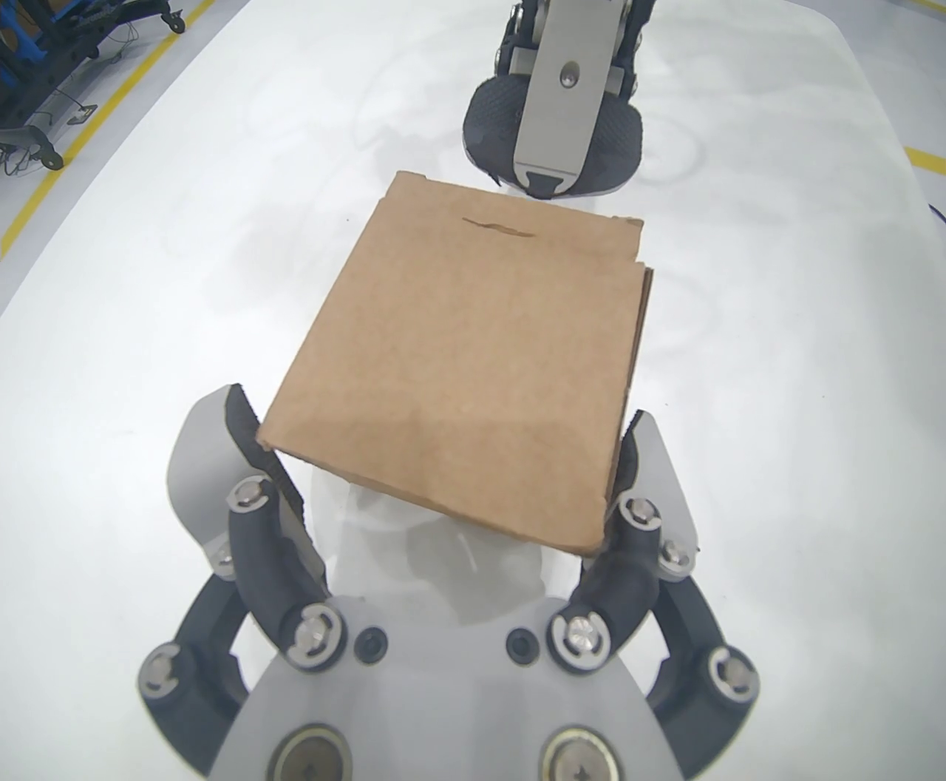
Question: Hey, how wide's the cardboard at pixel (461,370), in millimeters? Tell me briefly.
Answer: In reality, the cardboard at pixel (461,370) is 82 millimeters wide.

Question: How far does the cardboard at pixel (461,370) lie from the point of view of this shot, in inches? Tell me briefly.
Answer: The cardboard at pixel (461,370) sits 3.4 inches from the camera.

